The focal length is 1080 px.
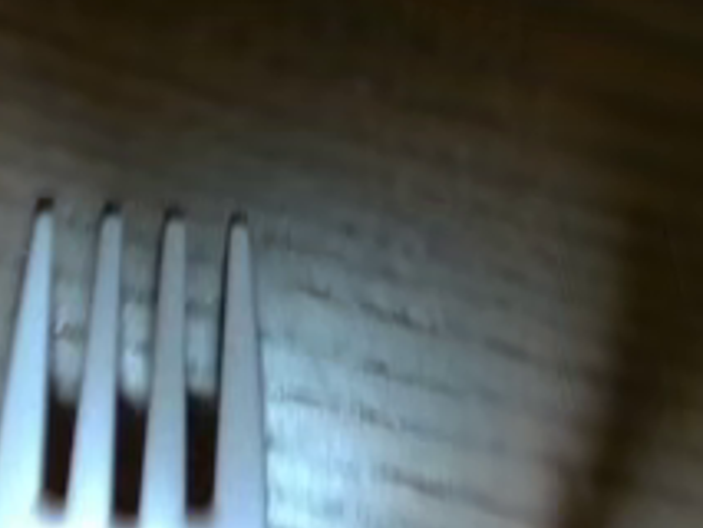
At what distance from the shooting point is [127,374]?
90mm

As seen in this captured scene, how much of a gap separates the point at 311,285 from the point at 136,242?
15 mm

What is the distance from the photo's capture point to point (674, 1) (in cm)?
8.4

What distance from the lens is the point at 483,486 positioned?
4.00 inches

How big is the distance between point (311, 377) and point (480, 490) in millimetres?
20

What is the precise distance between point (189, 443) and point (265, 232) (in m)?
0.02

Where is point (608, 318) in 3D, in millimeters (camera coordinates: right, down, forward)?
(21, 5, 95)

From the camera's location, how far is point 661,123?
8.8 cm

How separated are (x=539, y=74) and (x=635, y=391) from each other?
0.03 m

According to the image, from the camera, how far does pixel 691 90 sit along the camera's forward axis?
8.7 centimetres

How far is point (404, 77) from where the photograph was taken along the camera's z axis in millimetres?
84

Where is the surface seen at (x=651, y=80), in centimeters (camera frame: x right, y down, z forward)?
(2.1, -1.3, 8.7)

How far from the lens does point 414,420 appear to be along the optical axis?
0.10m

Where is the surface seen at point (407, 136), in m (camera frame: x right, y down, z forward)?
(0.004, -0.010, 0.086)

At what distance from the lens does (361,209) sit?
0.290 feet

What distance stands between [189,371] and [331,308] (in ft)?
0.04

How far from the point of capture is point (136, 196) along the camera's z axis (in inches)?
3.36

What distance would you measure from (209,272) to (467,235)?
0.02m
